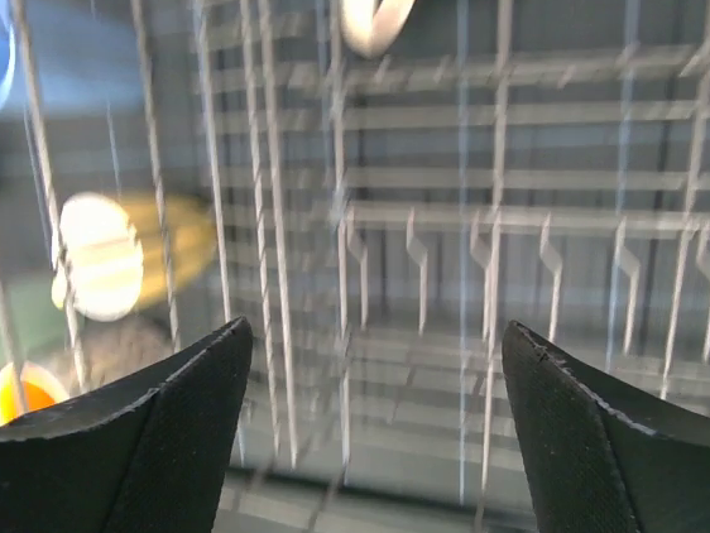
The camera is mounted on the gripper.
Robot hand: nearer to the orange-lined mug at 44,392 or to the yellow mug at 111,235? the yellow mug
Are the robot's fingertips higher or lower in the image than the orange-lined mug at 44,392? higher
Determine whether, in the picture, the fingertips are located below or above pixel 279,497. above
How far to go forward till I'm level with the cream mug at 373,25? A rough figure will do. around 17 cm
